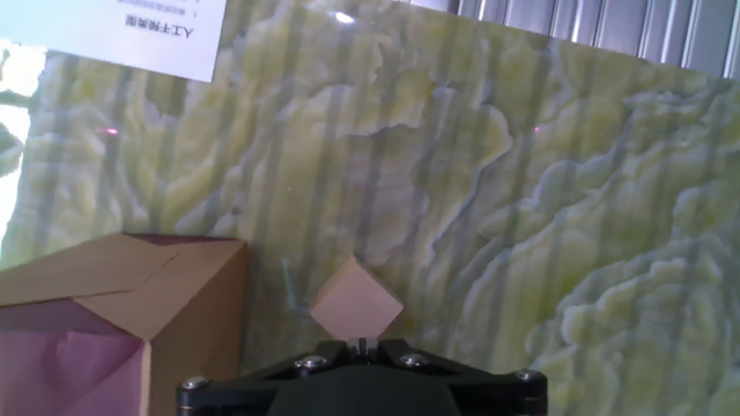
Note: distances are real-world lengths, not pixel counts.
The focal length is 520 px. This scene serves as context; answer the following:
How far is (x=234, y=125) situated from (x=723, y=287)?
424mm

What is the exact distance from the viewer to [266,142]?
0.40 metres

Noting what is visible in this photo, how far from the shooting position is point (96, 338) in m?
0.19

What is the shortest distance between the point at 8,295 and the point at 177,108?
208mm

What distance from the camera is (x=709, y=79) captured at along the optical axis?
1.421 feet

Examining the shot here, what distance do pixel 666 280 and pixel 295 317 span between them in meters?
0.31

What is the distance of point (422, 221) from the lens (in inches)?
16.33

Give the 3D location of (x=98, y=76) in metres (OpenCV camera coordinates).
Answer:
(-0.203, -0.094, 0.388)

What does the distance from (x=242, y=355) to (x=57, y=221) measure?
0.17 m

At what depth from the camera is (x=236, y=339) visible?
38.3 cm

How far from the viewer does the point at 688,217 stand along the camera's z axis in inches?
17.15

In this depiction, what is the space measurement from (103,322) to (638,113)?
410 millimetres

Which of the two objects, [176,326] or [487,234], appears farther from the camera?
[487,234]

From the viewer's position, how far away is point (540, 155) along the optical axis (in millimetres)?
422

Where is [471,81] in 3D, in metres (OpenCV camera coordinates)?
(0.077, -0.097, 0.414)

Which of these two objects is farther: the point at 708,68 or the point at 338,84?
the point at 708,68

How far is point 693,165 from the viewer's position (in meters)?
0.43

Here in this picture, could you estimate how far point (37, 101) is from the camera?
1.263 ft

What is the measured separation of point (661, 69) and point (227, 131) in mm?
353

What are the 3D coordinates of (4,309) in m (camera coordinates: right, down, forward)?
(-0.144, 0.041, 0.203)

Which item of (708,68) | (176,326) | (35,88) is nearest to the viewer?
(176,326)

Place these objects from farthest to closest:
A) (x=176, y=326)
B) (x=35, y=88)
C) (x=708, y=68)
(x=708, y=68), (x=35, y=88), (x=176, y=326)
